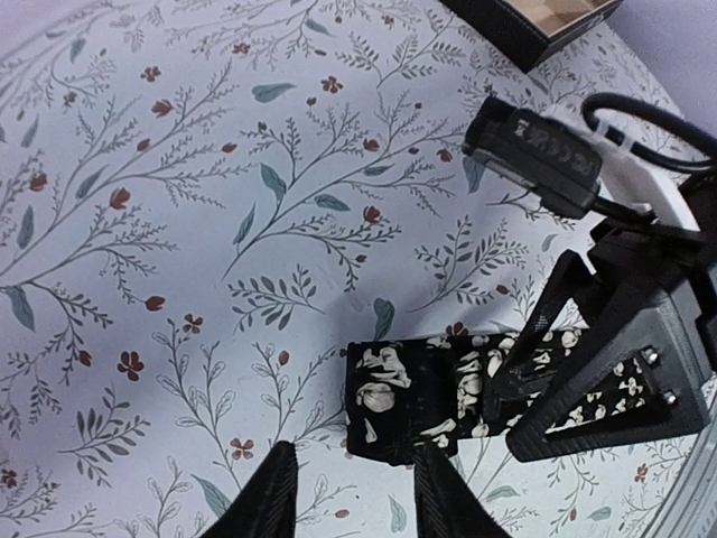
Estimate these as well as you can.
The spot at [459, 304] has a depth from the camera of 9.4 inches.
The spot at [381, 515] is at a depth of 7.6 inches.
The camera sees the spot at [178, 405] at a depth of 7.4 inches.
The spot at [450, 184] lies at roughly 10.3 inches from the camera.
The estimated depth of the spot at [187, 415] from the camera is 7.4 inches.
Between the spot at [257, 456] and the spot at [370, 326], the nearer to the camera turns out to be the spot at [257, 456].
